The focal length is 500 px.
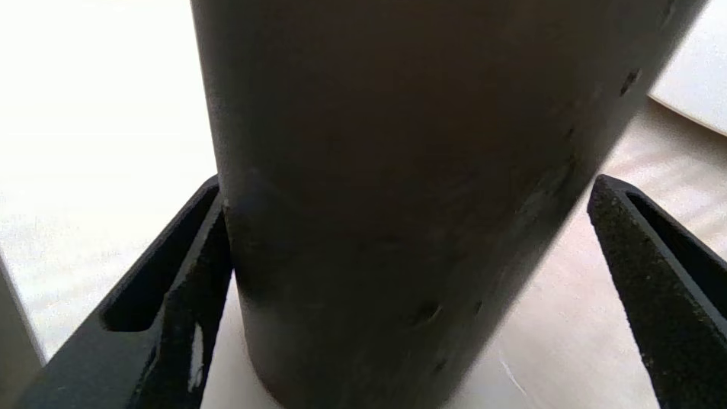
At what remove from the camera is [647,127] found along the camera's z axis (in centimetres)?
28.4

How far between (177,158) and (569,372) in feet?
0.565

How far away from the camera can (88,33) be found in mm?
307

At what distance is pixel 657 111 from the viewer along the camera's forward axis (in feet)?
0.986

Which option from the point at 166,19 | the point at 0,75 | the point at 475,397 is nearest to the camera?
the point at 475,397

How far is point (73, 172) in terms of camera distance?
201 millimetres

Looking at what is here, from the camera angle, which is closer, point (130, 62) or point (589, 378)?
point (589, 378)

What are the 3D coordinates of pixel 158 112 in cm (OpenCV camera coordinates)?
(-9.9, -4.5, 24.3)

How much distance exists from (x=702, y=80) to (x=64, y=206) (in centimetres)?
29.5

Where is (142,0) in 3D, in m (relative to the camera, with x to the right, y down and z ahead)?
(-0.157, -0.145, 0.356)

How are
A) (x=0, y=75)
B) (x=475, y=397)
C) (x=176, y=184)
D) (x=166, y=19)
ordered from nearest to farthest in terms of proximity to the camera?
(x=475, y=397) → (x=176, y=184) → (x=0, y=75) → (x=166, y=19)

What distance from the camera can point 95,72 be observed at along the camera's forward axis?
10.59 inches

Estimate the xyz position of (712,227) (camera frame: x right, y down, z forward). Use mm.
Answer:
(154, 10, 215)

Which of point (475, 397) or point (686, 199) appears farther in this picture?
point (686, 199)

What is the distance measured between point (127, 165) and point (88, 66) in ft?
0.333

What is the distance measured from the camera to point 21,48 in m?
0.283

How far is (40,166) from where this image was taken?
0.660 feet

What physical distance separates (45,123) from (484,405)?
0.218 meters

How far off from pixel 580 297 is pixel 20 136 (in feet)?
0.774

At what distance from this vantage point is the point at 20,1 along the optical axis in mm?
336

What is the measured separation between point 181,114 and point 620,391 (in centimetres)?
21.6

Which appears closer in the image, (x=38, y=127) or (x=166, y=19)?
(x=38, y=127)

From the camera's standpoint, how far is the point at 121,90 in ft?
0.843
